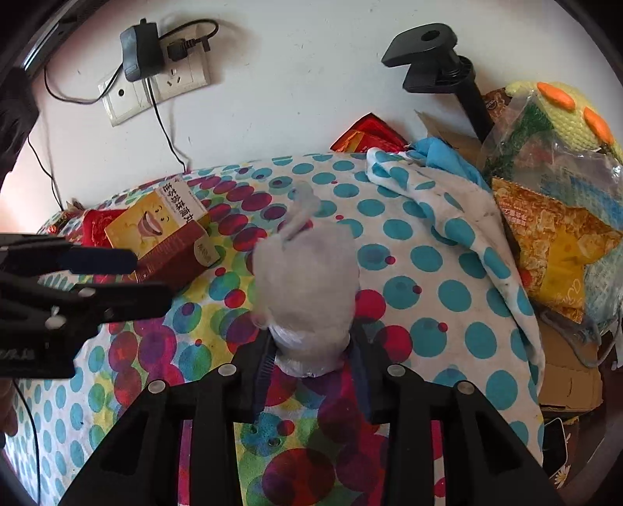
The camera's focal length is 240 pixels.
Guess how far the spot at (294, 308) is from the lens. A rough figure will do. 3 inches
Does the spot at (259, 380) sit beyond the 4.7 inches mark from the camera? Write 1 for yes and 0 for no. 0
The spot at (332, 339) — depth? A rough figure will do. 4 inches
